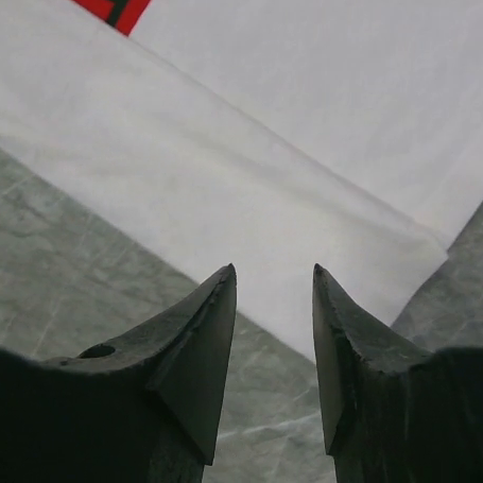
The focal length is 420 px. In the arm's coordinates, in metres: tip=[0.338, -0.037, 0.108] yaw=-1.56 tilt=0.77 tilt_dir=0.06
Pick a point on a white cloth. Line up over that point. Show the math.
White cloth: pixel (101, 117)
Going straight down, the gripper lands at: (289, 239)
Error right in the image ≈ -0.110 m
Error up in the image ≈ 0.072 m
Image right, in the arm's axes = (cos(yaw), sin(yaw)) = (cos(-1.56), sin(-1.56)) = (0.011, -1.000)
Image up, in the arm's axes = (-sin(yaw), cos(yaw)) = (1.000, 0.011)
Move = error right × image right + error up × image up = -0.110 × (0.011, -1.000) + 0.072 × (1.000, 0.011) = (0.071, 0.111) m
New position = tip + move = (0.338, -0.037) + (0.071, 0.111) = (0.409, 0.074) m
Distance to move = √(0.071² + 0.111²) = 0.132 m
Lined up already (within 0.02 m)? 0.132 ≥ 0.02, so no
